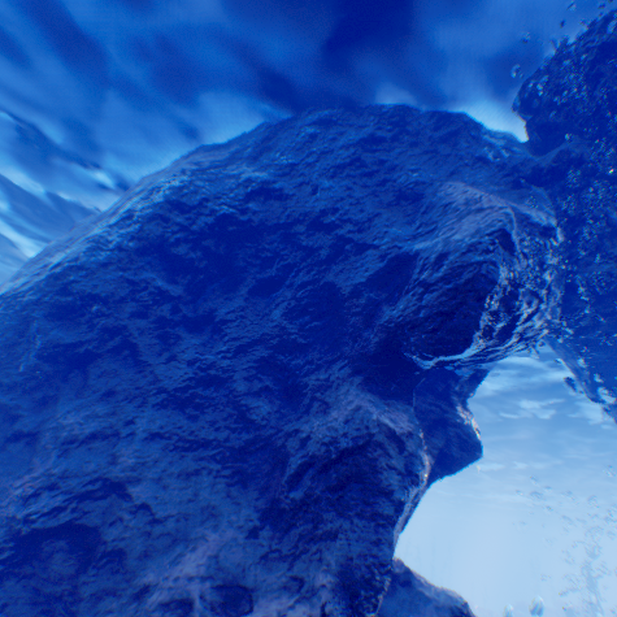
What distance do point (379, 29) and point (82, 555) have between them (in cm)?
854

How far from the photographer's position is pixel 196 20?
7.13 m

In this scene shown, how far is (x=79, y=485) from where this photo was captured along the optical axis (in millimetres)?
5706

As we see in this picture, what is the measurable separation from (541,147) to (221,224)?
5.59 m

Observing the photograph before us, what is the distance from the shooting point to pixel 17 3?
747 cm

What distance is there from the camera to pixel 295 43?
281 inches

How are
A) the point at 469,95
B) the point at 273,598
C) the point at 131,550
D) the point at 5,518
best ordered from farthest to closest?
1. the point at 469,95
2. the point at 5,518
3. the point at 131,550
4. the point at 273,598

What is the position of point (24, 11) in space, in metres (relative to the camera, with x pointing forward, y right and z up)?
(7.56, -4.69, 4.87)

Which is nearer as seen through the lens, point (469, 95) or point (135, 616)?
point (135, 616)

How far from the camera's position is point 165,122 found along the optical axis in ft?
29.2

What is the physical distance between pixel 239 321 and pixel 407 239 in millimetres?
3029

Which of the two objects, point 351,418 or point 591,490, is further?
point 591,490

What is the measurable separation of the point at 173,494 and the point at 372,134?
21.9 feet

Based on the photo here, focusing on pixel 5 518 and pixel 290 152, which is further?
pixel 290 152

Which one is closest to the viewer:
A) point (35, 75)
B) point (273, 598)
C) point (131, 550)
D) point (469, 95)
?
point (273, 598)

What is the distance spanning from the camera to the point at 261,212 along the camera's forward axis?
294 inches

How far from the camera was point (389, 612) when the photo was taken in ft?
17.0

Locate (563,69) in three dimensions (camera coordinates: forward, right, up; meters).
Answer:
(6.39, 3.80, 3.52)

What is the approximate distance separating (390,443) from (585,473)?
29709mm

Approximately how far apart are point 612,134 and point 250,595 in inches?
323

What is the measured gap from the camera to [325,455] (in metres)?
5.23

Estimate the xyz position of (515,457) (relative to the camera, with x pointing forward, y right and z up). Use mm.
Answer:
(26444, 13827, -10030)

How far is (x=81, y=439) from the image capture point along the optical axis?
616cm
